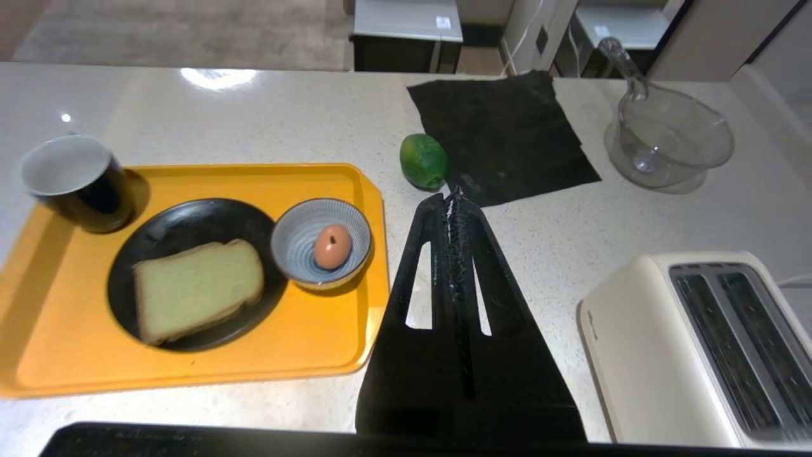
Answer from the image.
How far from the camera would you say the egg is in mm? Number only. 481
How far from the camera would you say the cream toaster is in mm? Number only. 331
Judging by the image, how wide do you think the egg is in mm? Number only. 41
